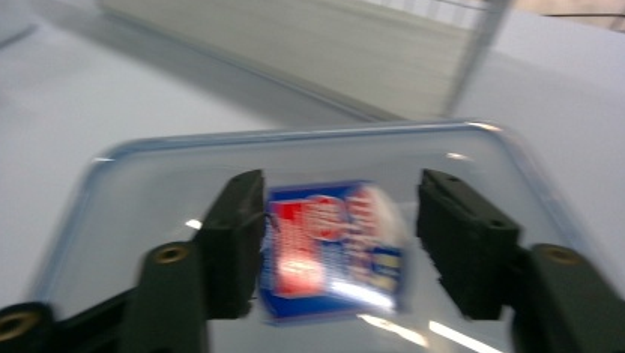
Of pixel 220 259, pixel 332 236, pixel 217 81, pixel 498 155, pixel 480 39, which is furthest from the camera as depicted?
pixel 217 81

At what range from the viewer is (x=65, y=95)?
282mm

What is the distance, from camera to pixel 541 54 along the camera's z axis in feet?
1.018

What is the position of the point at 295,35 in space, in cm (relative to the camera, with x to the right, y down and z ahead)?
(-1.6, -13.4, 30.8)

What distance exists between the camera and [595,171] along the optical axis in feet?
0.720

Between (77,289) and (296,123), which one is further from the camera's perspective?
(296,123)

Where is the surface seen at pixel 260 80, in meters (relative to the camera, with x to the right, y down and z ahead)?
(-0.046, -0.086, 0.290)

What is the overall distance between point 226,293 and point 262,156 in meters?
0.167

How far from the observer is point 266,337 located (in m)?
0.161

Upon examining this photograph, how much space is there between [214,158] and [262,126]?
0.150ft

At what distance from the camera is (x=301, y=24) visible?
319 mm

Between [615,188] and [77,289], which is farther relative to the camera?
[615,188]

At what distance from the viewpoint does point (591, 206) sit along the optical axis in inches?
7.98

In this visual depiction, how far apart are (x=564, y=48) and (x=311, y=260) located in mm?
356

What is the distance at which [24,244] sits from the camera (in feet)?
0.640

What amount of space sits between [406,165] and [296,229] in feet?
0.437

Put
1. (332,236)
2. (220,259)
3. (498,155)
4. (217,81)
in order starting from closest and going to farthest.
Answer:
1. (220,259)
2. (332,236)
3. (498,155)
4. (217,81)

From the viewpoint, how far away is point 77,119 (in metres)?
0.263

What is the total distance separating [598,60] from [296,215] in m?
0.349

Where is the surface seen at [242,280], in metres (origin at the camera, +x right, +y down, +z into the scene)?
(-0.016, 0.023, 0.073)

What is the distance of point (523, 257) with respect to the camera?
68 millimetres

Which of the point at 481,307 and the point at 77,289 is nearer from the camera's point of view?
the point at 481,307

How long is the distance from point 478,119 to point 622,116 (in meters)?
0.114
